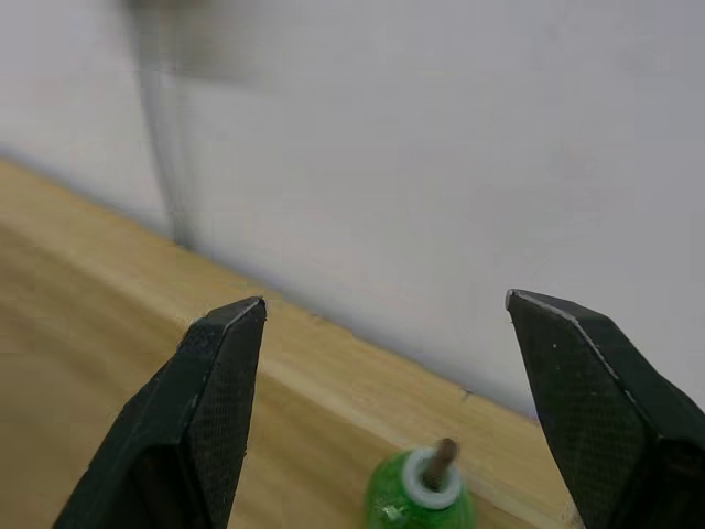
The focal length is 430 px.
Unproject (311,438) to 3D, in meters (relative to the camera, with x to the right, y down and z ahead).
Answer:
(-0.021, 0.094, 0.228)

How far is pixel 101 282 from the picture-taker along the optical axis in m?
0.301

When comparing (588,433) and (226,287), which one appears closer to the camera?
(588,433)

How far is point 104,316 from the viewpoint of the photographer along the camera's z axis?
278 millimetres

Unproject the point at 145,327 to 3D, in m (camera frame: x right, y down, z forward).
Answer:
(-0.132, 0.043, 0.275)

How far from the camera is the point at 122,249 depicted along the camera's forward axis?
12.92 inches

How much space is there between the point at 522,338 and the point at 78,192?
42.0 cm

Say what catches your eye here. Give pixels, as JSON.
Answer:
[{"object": "small green liquid bottle", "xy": [421, 499]}]

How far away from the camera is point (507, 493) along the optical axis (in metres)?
0.211

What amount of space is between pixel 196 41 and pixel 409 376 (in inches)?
9.22

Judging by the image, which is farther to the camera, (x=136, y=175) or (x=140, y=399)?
(x=136, y=175)

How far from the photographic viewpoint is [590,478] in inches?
2.68

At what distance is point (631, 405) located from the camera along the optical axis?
0.196 ft

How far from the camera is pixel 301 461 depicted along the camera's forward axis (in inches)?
8.57

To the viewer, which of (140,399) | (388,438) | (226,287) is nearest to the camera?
(140,399)

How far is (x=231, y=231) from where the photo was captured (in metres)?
0.336

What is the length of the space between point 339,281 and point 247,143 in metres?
0.115

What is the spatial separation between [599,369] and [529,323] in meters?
0.024
